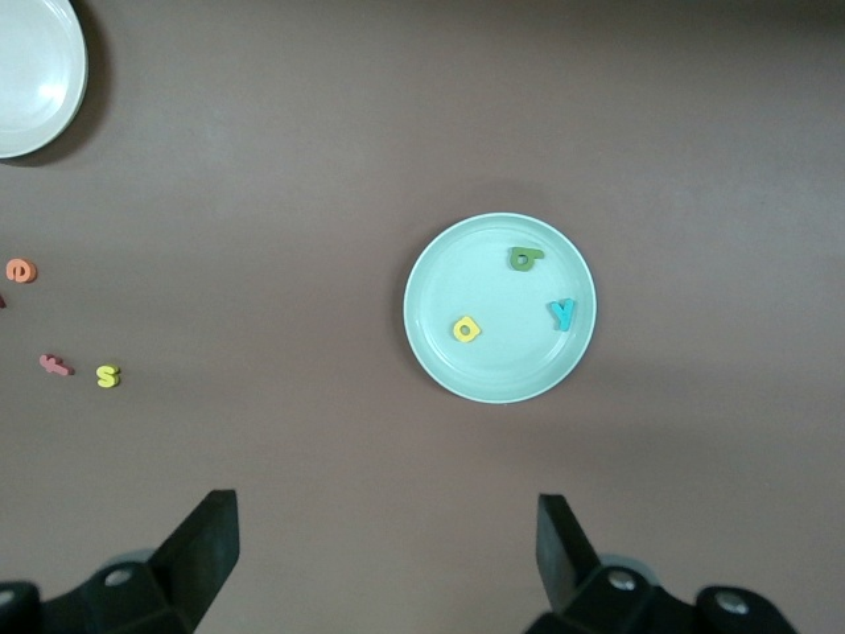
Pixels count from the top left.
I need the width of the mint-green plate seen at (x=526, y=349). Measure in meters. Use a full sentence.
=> Measured across, the mint-green plate seen at (x=526, y=349) comes to 0.199m.
